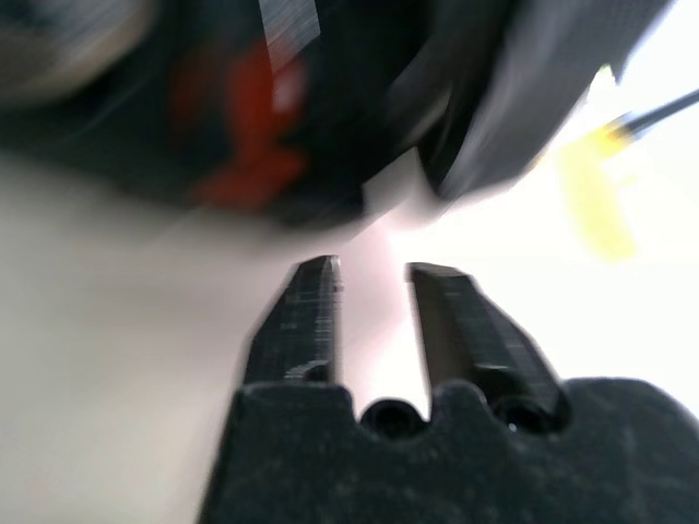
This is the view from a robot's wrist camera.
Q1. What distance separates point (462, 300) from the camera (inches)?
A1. It's roughly 3 in from the lens.

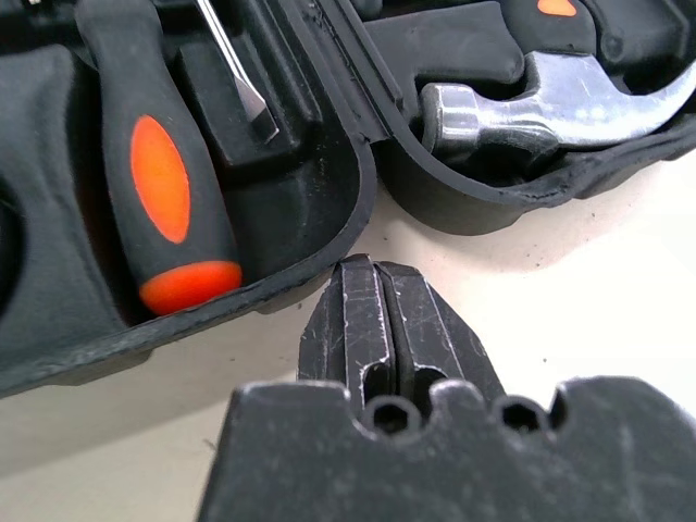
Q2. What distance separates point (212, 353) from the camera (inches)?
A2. It's roughly 4 in from the lens.

